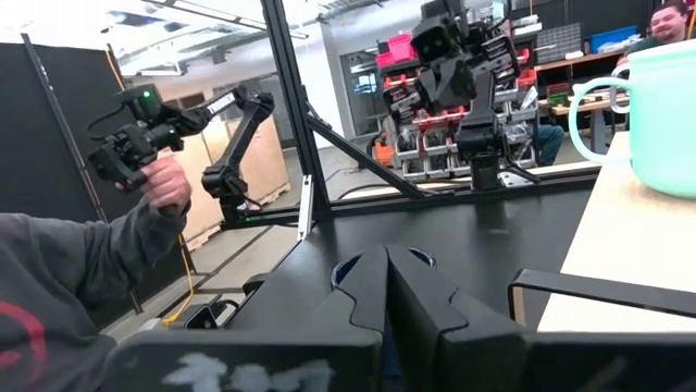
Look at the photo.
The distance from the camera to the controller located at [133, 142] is 1.7 ft.
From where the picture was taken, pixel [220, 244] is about 11.2 ft away.
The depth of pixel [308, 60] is 15.6 ft.
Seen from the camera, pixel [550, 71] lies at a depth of 10.9 ft.
